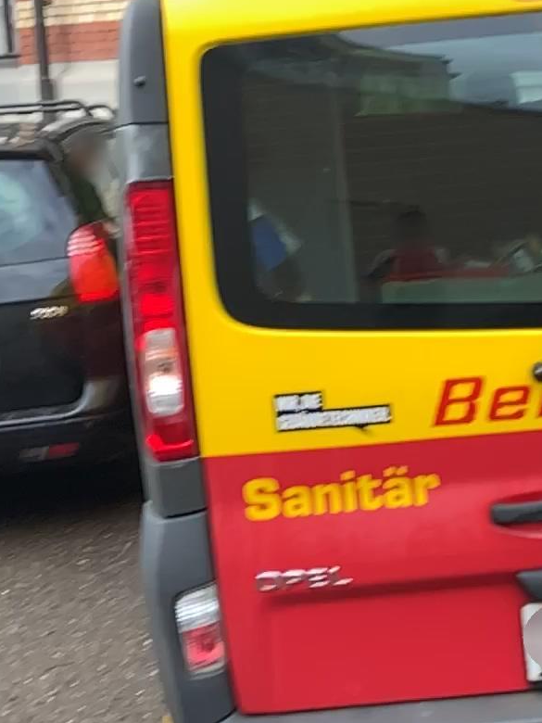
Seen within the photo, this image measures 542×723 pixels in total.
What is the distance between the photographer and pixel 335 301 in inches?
114

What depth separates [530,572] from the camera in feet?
9.60

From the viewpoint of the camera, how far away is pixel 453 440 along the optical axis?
290cm

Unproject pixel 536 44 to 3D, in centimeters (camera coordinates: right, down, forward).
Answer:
(52, -62, 282)

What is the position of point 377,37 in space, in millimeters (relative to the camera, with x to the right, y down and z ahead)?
(209, -641, 2893)

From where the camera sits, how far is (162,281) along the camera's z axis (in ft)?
9.73

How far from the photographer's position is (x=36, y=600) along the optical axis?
16.3 feet

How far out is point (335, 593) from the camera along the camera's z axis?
117 inches

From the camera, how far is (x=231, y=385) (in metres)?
2.93

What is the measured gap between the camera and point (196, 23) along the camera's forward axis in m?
2.85

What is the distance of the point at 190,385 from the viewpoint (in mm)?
2938

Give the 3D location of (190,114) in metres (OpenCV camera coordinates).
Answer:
(-0.16, -0.48, 2.90)
